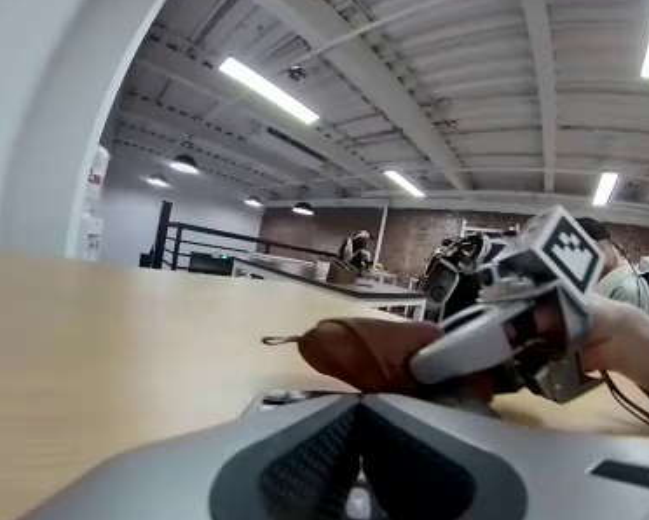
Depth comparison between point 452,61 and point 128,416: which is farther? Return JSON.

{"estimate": "point 452,61"}

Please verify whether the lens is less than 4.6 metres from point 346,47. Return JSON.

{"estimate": true}

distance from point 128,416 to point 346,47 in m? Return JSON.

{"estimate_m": 2.8}

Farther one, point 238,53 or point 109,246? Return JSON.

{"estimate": "point 109,246"}

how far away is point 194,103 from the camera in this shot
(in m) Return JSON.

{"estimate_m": 3.9}

